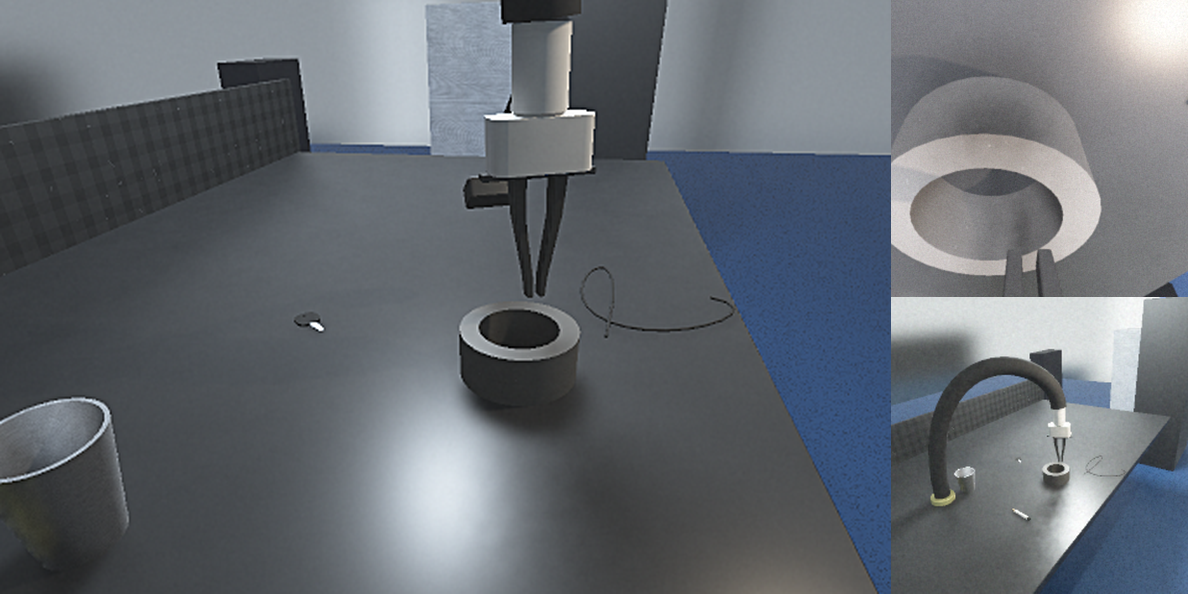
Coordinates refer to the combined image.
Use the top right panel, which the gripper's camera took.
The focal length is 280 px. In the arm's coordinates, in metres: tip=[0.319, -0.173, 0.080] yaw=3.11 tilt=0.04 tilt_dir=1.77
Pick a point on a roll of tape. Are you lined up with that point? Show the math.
Roll of tape: pixel (992, 140)
Going straight down, the gripper lands at: (1019, 140)
Error right in the picture ≈ -0.014 m
Error up in the picture ≈ 0.040 m
Picture right, in the arm's axes = (cos(yaw), sin(yaw)) = (cos(3.11), sin(3.11)) = (-1.000, 0.032)
Picture up, in the arm's axes = (-sin(yaw), cos(yaw)) = (-0.032, -1.000)
Move = error right * picture right + error up * picture up = -0.014 * (-1.000, 0.032) + 0.040 * (-0.032, -1.000) = (0.013, -0.040) m
Goal = tip + move = (0.319, -0.173) + (0.013, -0.040) = (0.332, -0.213) m
Length of the move = sqrt(0.013^2 + (-0.040)^2) = 0.042 m
Lined up (within 0.02 m)? 0.042 >= 0.02, so no
